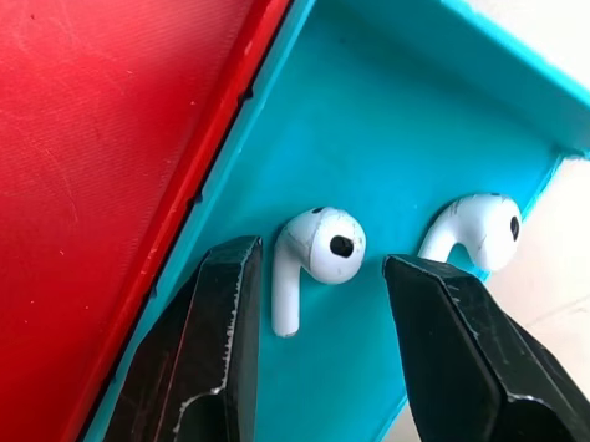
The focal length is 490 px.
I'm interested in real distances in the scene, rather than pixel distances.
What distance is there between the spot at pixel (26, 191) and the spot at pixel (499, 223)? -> Straight line: 9.3 cm.
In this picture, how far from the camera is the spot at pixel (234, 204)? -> Maybe 9.7 cm.
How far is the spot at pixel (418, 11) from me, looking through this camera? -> Roughly 6.7 cm from the viewpoint.
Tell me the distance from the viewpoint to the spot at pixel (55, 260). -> Depth: 9.4 cm.
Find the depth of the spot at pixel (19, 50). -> The spot at pixel (19, 50) sits about 8.4 cm away.
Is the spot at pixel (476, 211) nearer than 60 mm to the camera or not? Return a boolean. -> false
